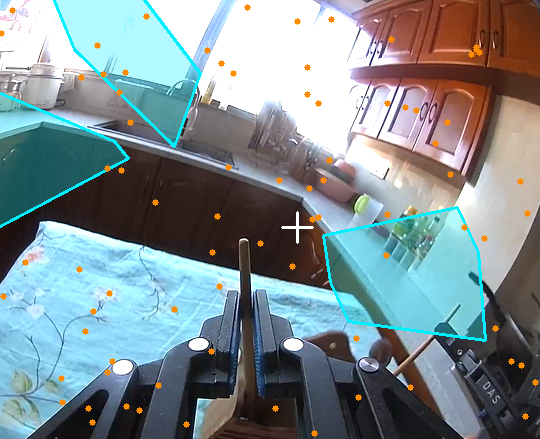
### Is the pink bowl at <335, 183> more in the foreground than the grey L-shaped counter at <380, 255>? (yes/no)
no

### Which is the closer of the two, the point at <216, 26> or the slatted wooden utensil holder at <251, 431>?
the slatted wooden utensil holder at <251, 431>

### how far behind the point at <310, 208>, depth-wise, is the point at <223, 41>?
around 28.9 cm

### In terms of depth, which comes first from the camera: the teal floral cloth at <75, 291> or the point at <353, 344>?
the teal floral cloth at <75, 291>

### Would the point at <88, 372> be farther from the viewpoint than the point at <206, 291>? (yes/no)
no

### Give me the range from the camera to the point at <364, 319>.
around 57.1 cm

